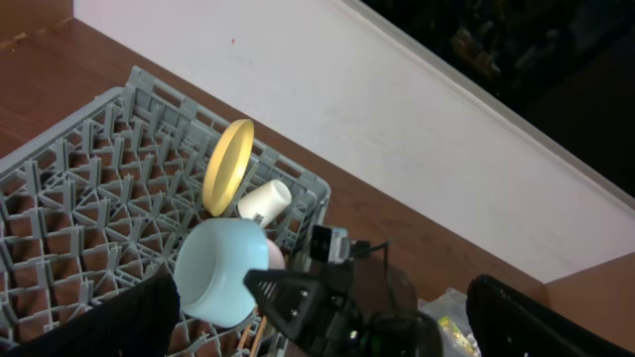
How far are you from the light blue bowl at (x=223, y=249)? Measure from the fingertips.
A. 421 millimeters B. 247 millimeters
-> B
